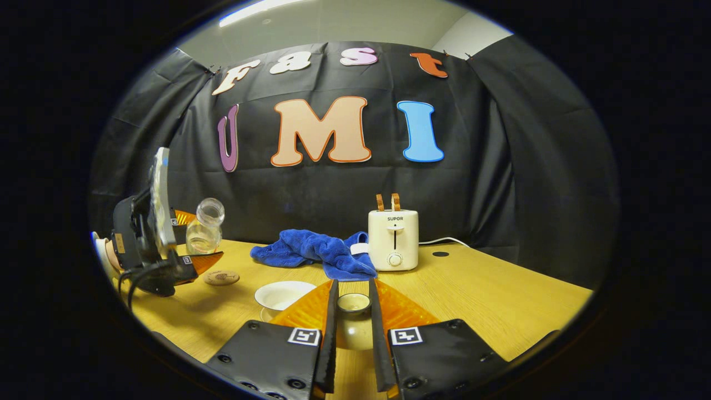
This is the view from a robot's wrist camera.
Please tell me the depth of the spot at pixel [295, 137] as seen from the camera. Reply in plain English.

It's 24.9 inches away.

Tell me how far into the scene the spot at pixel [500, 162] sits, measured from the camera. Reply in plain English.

I'd say 21.2 inches.

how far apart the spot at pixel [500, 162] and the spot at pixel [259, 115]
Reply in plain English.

About 41.9 inches apart.

